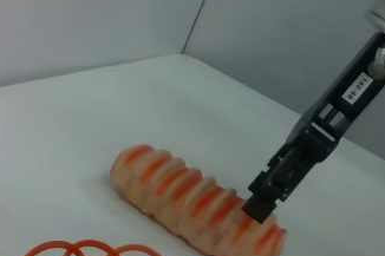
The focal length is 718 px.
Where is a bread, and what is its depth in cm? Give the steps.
Position in the image: (177, 192)
Endpoints: (177, 237), (214, 182)
Apparent size = √((214 − 177)² + (237 − 182)²) = 66 px
True size ≈ 5.1 cm
Distance from the camera = focal length × true size / apparent size = 718 × 5.1 / 66 = 55.5 cm
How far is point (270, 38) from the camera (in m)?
0.886
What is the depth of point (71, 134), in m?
0.611
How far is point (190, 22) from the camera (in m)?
0.889
